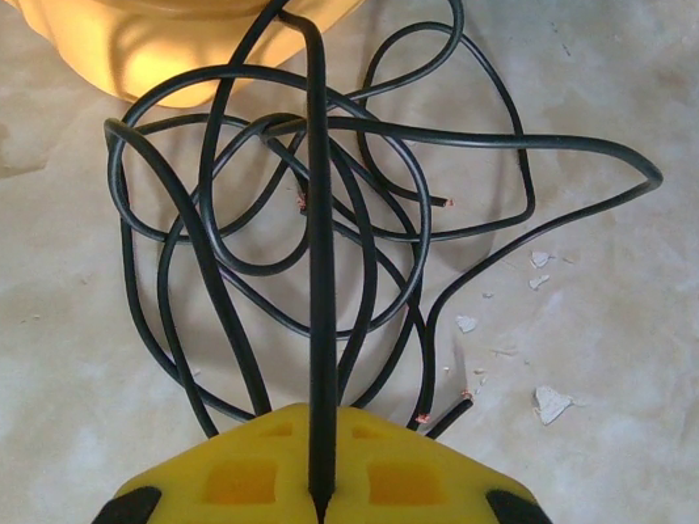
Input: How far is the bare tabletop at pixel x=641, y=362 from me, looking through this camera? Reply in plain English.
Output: The depth of the bare tabletop at pixel x=641, y=362 is 215mm.
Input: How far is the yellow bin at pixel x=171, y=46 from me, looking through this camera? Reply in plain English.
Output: The depth of the yellow bin at pixel x=171, y=46 is 131mm.
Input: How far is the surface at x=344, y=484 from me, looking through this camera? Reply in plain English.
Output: The depth of the surface at x=344, y=484 is 66mm.
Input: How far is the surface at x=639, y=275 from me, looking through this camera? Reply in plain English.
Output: The depth of the surface at x=639, y=275 is 230mm.
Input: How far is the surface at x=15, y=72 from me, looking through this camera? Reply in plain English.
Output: The depth of the surface at x=15, y=72 is 163mm.
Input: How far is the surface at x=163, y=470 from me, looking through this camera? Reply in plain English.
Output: The depth of the surface at x=163, y=470 is 68mm.
